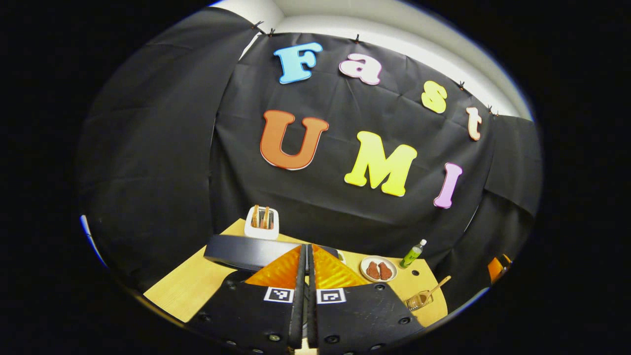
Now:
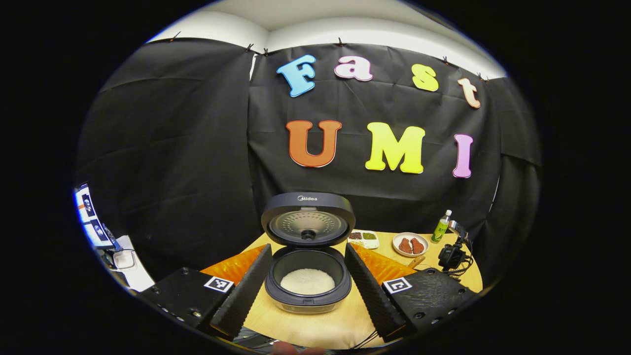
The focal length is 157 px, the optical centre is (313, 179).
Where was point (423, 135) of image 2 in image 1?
[414, 157]
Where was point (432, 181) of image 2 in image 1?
[410, 206]
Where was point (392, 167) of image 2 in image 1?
[373, 185]
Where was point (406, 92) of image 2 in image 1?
[410, 107]
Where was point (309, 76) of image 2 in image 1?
[308, 65]
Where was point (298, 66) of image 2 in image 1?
[300, 52]
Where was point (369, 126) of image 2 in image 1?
[360, 135]
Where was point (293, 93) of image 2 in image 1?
[283, 80]
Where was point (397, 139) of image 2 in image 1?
[386, 155]
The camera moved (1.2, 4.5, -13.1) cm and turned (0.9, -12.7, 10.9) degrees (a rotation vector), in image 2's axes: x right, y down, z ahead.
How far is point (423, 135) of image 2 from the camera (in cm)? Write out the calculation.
Match in image 1: (414, 157)
Lens distortion: too large to triangulate
Depth ≈ 68.9 cm
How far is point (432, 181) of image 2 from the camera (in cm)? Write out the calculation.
Match in image 1: (410, 206)
Lens distortion: too large to triangulate
Depth ≈ 71.9 cm
